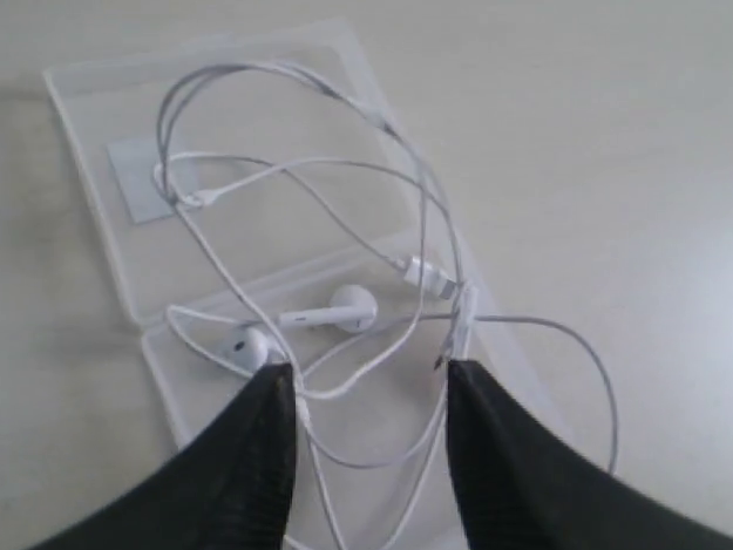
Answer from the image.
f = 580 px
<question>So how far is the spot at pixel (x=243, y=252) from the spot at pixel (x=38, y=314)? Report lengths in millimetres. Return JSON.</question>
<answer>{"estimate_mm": 63}</answer>
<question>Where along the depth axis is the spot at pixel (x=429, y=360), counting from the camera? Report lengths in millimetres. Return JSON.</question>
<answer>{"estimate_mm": 200}</answer>
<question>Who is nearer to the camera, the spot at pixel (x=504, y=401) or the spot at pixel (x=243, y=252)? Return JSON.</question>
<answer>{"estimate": "spot at pixel (x=504, y=401)"}</answer>
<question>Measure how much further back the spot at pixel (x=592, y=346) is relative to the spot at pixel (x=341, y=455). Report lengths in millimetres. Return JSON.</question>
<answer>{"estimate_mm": 40}</answer>
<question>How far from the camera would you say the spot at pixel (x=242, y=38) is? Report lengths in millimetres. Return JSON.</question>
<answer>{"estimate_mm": 223}</answer>
